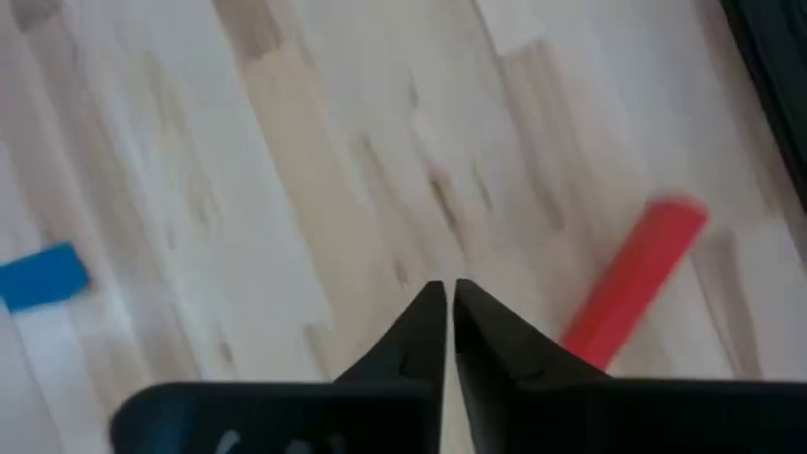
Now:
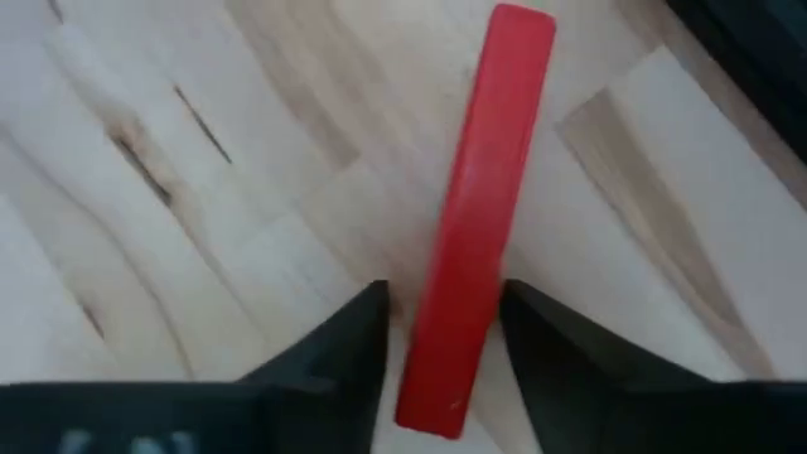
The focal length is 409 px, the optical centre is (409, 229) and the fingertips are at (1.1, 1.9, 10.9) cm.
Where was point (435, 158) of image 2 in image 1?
[608, 235]
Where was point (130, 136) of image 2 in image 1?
[439, 181]
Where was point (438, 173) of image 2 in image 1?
[608, 249]
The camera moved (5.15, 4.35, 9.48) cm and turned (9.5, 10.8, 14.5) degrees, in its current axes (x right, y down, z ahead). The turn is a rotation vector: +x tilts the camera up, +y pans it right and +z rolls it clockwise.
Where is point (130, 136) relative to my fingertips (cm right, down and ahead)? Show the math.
In image 1: (439, 181)
Lens distortion: small
With the camera's turn undone = (439, 181) rotated by (-9.5, -10.8, -14.5) degrees = (358, 252)
Parallax in x = 358 - 130 = 228 px
Pixels from centre = 358 - 409 = -51 px
Depth = (focal length * move right - pixels from centre * move ahead) / parallax = (409 * 5.15 - (-51) * 9.48) / 228 = (2106.35 - (-483.48)) / 228 = 2589.83 / 228 = 11.4 cm
Right of the camera = (x - centre x) * depth / focal length = (130 - 409) * 11.4 / 409 = -7.8 cm
Down from the camera = (y - centre y) * depth / focal length = (136 - 229) * 11.4 / 409 = -2.6 cm
From the fingertips = (right, down, depth) - fingertips = (-7.8, -2.6, 11.4) - (1.1, 1.9, 10.9) = (-8.9, -4.5, 0.5) cm
Between the fingers? no
